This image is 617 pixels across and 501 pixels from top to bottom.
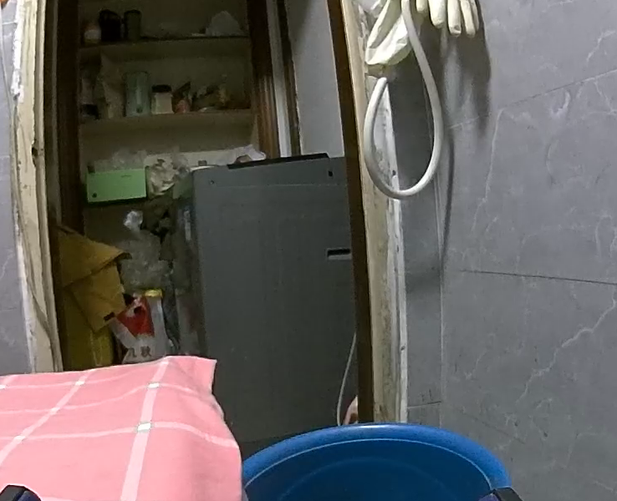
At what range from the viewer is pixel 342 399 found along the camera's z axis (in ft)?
4.615

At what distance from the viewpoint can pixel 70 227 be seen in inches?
77.56

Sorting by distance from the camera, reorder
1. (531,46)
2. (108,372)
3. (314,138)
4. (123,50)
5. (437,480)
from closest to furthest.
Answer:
(437,480)
(108,372)
(531,46)
(314,138)
(123,50)

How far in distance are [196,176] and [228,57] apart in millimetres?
1206

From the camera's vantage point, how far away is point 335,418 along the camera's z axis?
1439mm

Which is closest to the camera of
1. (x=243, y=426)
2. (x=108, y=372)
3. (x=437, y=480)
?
(x=437, y=480)

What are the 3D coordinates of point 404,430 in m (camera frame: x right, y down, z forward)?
(0.108, 0.193, 0.530)

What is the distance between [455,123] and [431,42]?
0.188m

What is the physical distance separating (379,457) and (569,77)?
2.006ft

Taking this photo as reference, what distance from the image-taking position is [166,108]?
2192 millimetres

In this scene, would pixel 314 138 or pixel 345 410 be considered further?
pixel 314 138

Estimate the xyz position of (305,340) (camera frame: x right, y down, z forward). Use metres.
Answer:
(-0.007, 0.248, 1.408)

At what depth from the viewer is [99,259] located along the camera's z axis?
175.6 centimetres

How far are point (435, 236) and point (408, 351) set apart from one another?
0.839 ft

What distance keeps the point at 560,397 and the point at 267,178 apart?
929 millimetres

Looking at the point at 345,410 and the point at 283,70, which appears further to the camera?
the point at 283,70

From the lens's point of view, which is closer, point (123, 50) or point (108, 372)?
point (108, 372)

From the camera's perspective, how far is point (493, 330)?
0.917m

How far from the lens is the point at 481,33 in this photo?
2.844 feet

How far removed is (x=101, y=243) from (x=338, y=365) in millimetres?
974

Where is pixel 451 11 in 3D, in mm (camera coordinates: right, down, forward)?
(257, -431, 819)

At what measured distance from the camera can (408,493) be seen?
518mm

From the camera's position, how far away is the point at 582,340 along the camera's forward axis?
0.691m
